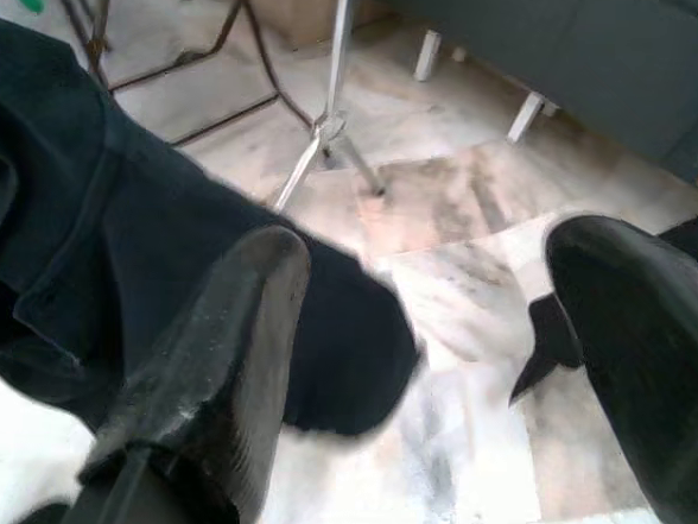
distance from camera to the spot at <86, 163> ... 8 in
range to the spot at <526, 200> ... 52 in
the spot at <610, 477> / the spot at <667, 74> distance ... 33 in
lens-to-spot at <667, 74> distance ... 41 in
